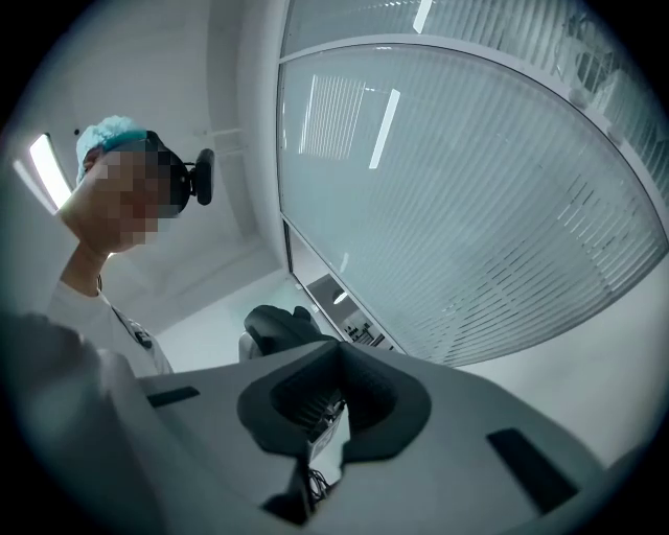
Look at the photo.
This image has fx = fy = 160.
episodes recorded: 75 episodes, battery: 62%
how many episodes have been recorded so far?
75 episodes have been recorded.
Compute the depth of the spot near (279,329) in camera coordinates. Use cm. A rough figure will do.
14 cm
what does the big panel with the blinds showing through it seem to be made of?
it looks like it's made of glass.
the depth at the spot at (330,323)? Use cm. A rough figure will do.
172 cm
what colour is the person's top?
their top looks white.
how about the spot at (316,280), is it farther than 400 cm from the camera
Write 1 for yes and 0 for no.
0
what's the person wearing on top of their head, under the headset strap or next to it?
a hair cover
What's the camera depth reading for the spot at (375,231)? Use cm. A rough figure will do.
60 cm
